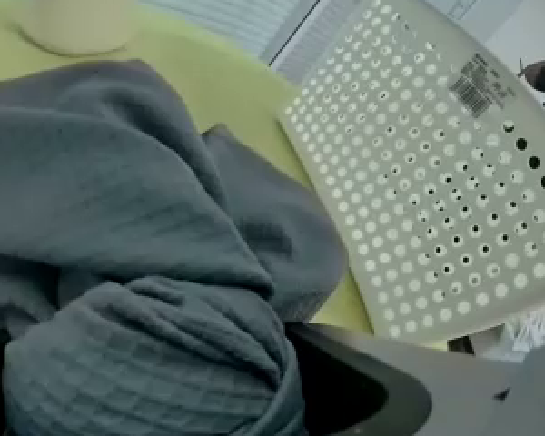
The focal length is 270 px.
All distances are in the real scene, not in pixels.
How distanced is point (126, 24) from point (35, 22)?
0.098 meters

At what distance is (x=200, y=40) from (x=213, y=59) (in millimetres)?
55

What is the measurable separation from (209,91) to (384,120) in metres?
0.194

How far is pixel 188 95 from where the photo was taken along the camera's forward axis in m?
0.277

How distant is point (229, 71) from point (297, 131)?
14.5cm

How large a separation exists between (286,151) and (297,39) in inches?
20.84

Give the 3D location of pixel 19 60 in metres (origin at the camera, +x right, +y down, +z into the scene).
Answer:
(-0.204, -0.140, 0.143)

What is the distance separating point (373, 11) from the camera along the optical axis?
0.253 metres

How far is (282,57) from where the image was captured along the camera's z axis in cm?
72.4

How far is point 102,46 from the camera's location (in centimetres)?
20.3

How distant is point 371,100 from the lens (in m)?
0.270

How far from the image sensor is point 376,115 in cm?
26.8

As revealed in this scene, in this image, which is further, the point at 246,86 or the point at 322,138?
the point at 246,86

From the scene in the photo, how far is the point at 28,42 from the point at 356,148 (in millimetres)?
341

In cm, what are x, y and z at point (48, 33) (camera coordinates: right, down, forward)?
(-17.9, -16.6, 15.2)

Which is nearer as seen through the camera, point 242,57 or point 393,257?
point 393,257

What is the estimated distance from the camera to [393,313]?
0.853 feet

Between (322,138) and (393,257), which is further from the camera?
(322,138)

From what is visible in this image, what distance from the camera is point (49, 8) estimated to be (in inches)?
5.40

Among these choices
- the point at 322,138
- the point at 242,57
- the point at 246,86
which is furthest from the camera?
the point at 242,57

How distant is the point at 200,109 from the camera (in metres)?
0.278

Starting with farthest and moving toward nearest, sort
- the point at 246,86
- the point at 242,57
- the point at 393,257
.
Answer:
the point at 242,57 → the point at 246,86 → the point at 393,257

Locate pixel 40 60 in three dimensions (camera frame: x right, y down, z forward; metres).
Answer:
(-0.191, -0.144, 0.159)
